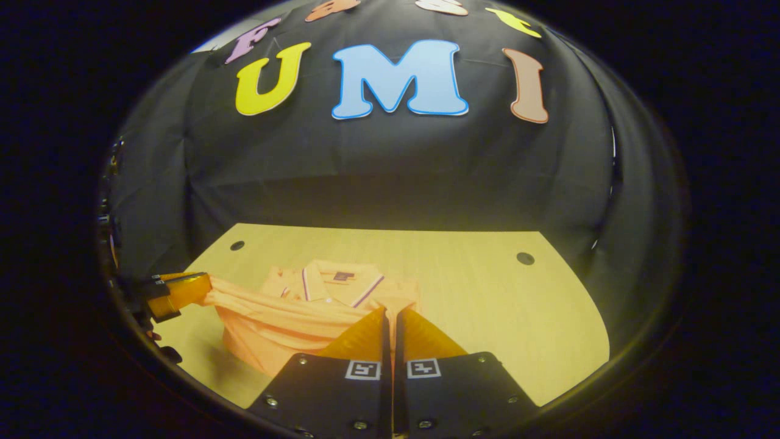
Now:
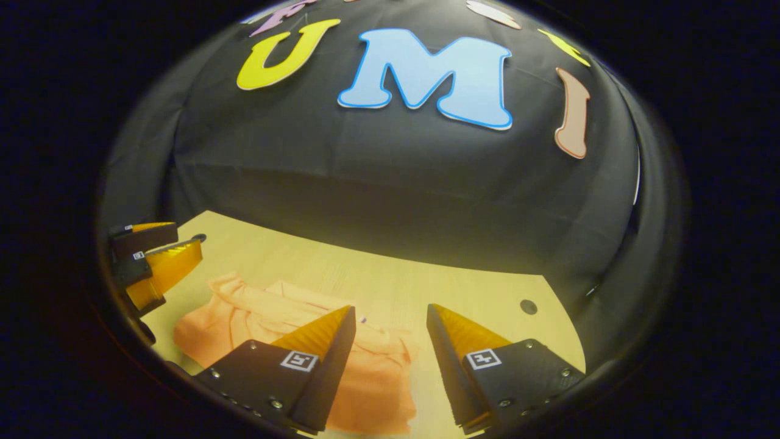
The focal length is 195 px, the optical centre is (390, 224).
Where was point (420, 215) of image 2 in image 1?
[415, 192]
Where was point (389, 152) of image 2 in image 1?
[380, 148]
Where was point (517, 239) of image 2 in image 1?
[502, 200]
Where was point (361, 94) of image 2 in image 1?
[349, 107]
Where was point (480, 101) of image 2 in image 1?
[440, 95]
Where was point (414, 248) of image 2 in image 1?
[417, 220]
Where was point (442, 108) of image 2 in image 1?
[412, 108]
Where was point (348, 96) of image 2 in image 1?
[340, 110]
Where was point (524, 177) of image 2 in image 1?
[493, 147]
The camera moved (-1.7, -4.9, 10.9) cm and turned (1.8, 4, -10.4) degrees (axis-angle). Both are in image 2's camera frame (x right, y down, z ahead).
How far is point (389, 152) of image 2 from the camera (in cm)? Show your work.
Same point in image 1: (380, 148)
Lens distortion: too large to triangulate
Depth by eye ≈ 35.2 cm
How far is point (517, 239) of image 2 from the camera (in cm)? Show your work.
Same point in image 1: (502, 200)
Lens distortion: too large to triangulate
Depth by eye ≈ 40.5 cm
